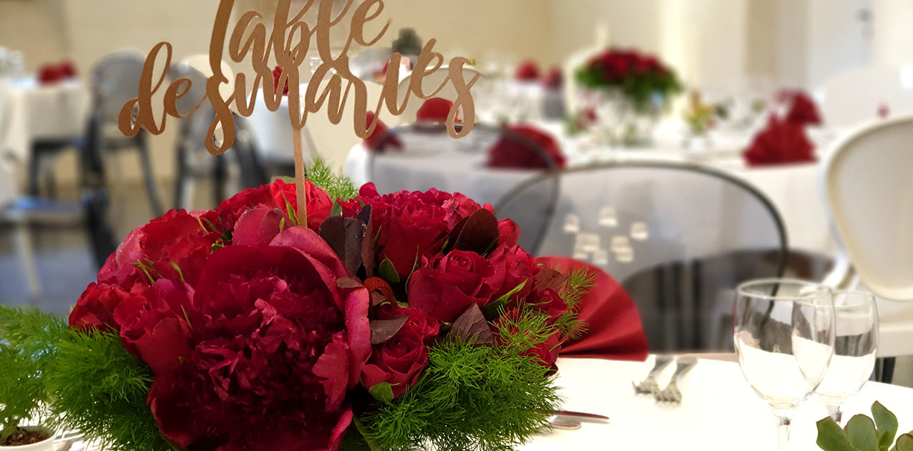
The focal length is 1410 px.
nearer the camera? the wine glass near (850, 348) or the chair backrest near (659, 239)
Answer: The closer one is the wine glass.
